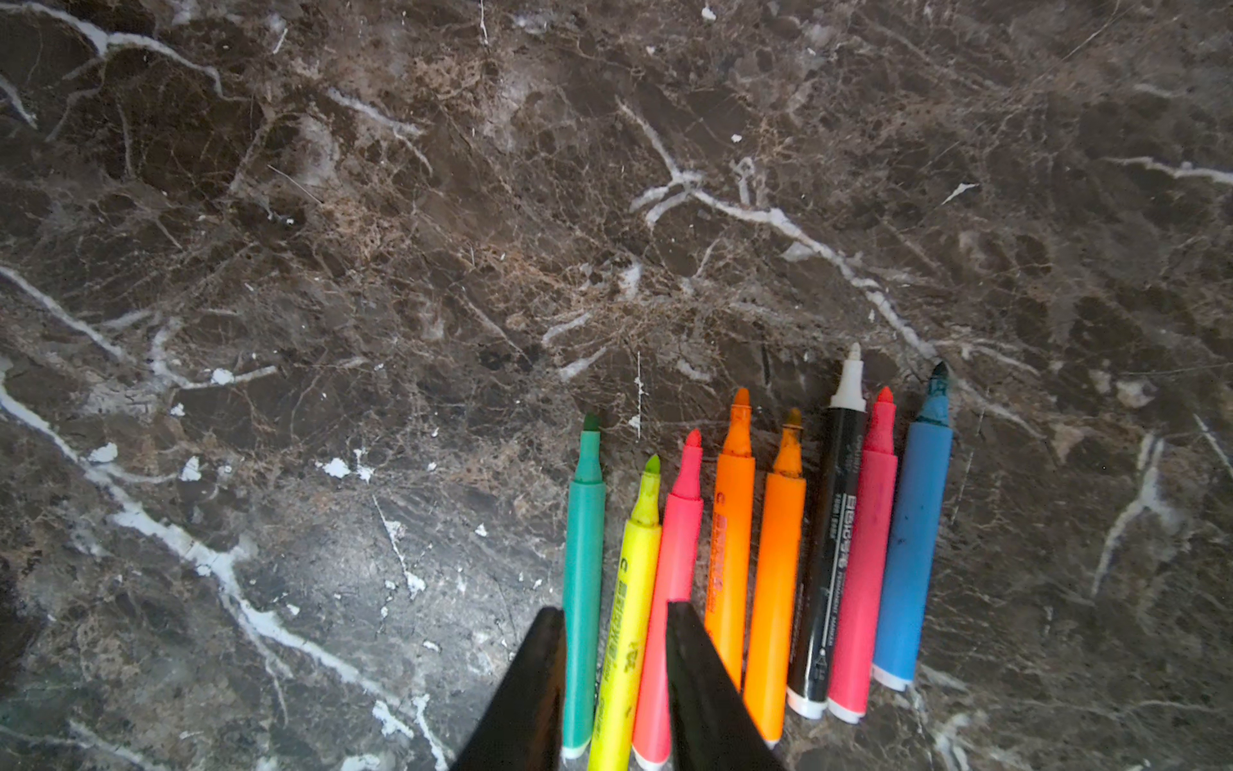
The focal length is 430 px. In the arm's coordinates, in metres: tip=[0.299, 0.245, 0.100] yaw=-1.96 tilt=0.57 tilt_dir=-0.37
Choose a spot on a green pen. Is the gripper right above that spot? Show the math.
Green pen: at (582, 534)
Spot straight below the gripper: (618, 538)
Error right in the image ≈ -0.014 m
Error up in the image ≈ 0.002 m
Image right, in the arm's axes = (cos(yaw), sin(yaw)) = (cos(-1.96), sin(-1.96)) = (-0.379, -0.925)
Image up, in the arm's axes = (-sin(yaw), cos(yaw)) = (0.925, -0.379)
Move = error right × image right + error up × image up = -0.014 × (-0.379, -0.925) + 0.002 × (0.925, -0.379) = (0.007, 0.012) m
New position = tip + move = (0.299, 0.245) + (0.007, 0.012) = (0.306, 0.257) m
Distance to move = √(0.007² + 0.012²) = 0.014 m
Lined up (within 0.02 m)? 0.014 < 0.02, so yes
